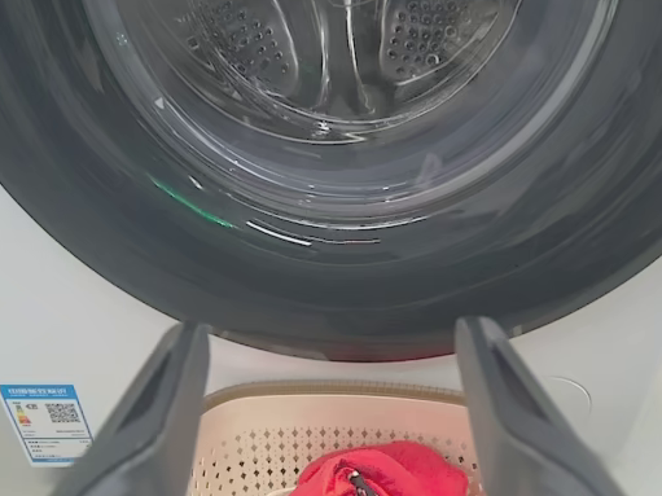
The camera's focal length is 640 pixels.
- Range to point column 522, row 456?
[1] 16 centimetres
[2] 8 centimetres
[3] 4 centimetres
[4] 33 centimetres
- 2
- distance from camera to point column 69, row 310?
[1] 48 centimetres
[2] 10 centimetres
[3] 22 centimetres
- 1
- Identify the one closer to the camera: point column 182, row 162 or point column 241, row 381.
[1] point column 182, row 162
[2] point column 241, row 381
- 1
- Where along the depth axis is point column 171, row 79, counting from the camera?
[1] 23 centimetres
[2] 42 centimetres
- 2
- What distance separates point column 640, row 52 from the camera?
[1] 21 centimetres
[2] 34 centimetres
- 2
